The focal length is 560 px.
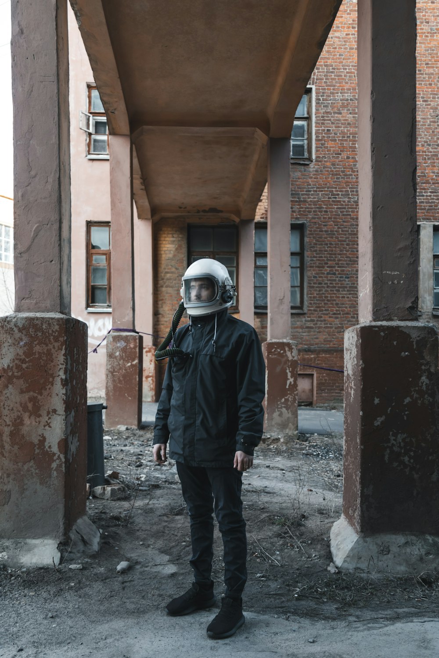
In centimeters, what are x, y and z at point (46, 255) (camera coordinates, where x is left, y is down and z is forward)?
(115, -49, 373)

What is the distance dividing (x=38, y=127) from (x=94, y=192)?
36.8 feet

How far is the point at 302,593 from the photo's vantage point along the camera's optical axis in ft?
10.7

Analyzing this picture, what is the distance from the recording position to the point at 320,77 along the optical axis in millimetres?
14688

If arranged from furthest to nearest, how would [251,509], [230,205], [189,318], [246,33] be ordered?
[230,205] > [246,33] > [251,509] > [189,318]

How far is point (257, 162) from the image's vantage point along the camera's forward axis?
1009 centimetres

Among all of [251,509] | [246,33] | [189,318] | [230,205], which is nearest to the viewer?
[189,318]

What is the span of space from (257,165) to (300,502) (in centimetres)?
682

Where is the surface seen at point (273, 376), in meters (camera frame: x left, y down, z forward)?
(-0.83, 0.74, 8.72)

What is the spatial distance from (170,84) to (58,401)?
5.52m

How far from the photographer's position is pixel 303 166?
14.9 m

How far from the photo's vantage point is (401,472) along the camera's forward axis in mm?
3508

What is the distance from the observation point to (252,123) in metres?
8.70

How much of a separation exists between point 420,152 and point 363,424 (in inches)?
529

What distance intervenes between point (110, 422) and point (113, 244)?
9.62 feet

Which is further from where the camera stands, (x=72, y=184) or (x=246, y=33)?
(x=72, y=184)

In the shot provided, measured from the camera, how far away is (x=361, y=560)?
3.47 m

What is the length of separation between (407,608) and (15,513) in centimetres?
240

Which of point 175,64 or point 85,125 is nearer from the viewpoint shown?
point 175,64

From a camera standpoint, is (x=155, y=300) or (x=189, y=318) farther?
(x=155, y=300)

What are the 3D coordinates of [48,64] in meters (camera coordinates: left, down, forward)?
(1.15, -1.77, 3.76)

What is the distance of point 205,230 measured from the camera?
48.8ft

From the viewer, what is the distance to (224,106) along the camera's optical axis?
8242 millimetres
